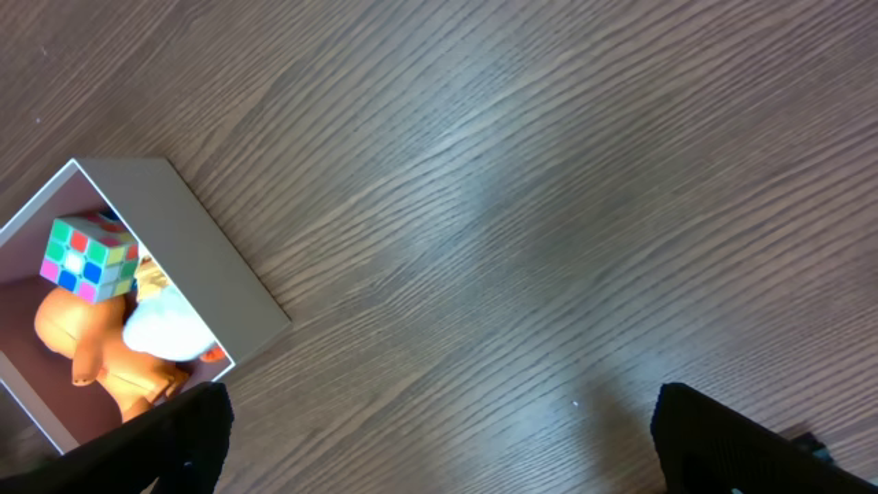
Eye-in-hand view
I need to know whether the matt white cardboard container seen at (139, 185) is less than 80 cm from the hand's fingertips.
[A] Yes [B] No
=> A
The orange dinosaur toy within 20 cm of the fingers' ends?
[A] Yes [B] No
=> B
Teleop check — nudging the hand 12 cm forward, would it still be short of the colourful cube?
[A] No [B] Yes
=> B
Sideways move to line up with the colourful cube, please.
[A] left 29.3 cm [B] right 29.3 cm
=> A
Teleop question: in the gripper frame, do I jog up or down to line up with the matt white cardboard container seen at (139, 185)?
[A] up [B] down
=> B
